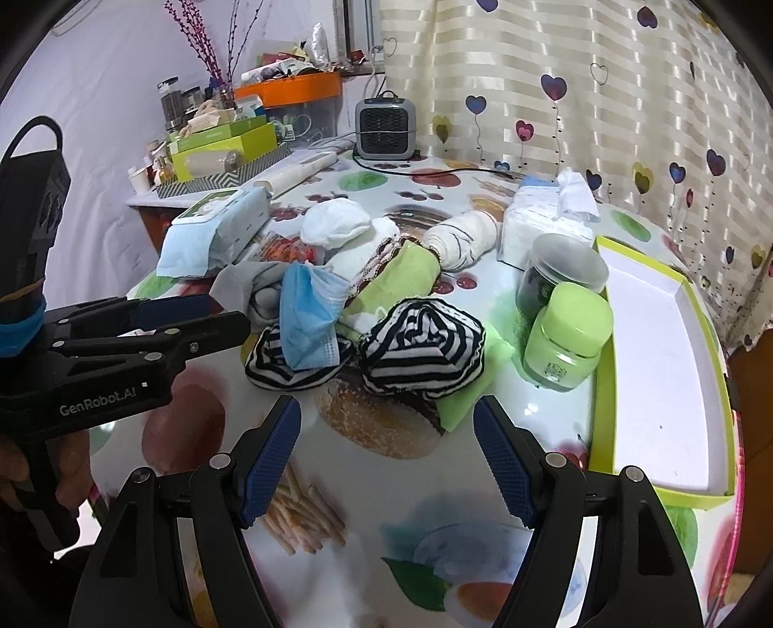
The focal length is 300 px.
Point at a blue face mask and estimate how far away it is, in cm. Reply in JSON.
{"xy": [312, 299], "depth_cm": 16.4}
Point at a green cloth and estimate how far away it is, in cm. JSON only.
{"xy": [409, 276], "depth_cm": 22.8}
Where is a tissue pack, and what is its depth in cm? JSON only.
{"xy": [205, 238], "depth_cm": 25.6}
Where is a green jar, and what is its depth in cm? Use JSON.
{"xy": [570, 332], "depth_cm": 15.1}
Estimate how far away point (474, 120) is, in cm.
52.5
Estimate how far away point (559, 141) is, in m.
0.50
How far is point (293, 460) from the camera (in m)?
0.16
